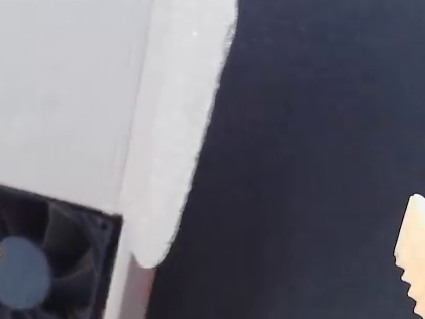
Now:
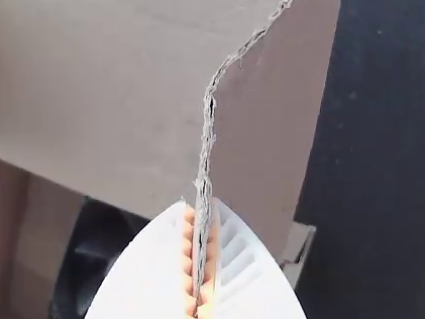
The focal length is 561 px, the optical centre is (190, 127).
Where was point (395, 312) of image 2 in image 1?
[256, 280]
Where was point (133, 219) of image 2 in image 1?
[6, 212]
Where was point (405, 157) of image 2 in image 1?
[241, 138]
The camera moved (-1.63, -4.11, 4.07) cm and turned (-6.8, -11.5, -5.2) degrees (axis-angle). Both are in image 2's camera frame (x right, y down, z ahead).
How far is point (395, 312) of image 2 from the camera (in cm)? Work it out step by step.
Match in image 1: (256, 280)
Lens distortion: too large to triangulate
Estimated depth ≈ 26.3 cm
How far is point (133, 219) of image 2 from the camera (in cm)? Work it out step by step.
Match in image 1: (6, 212)
Lens distortion: too large to triangulate
Estimated depth ≈ 27.5 cm
